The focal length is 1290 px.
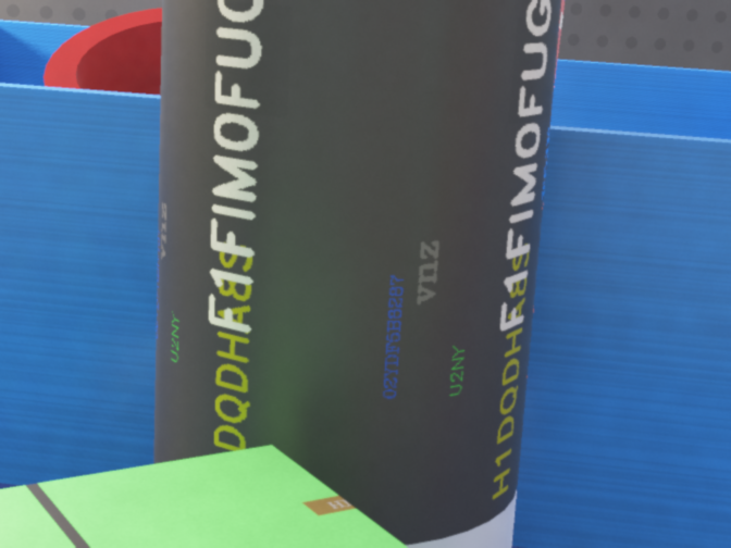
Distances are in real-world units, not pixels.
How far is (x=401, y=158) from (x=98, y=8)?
65.4 centimetres

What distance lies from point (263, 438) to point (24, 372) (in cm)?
13.8

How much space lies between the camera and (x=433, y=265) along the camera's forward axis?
26.2 cm

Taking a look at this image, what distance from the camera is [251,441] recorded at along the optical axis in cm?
27.2

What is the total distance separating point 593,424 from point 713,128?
264 millimetres

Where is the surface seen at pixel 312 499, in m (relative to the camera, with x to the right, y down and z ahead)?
(-0.009, 0.040, 0.229)

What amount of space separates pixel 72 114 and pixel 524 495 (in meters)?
0.166

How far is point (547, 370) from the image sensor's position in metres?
0.357

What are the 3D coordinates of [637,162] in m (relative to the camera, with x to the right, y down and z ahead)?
(0.072, -0.029, 0.340)

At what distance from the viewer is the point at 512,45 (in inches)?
10.26

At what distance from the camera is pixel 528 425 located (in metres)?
0.361

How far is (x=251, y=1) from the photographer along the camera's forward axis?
0.252 metres

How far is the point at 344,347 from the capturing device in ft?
0.862

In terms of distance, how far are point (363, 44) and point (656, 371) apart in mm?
149

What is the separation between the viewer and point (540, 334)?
355 millimetres

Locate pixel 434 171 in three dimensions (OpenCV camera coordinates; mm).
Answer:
(14, -20, 257)

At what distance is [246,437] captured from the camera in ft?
0.893
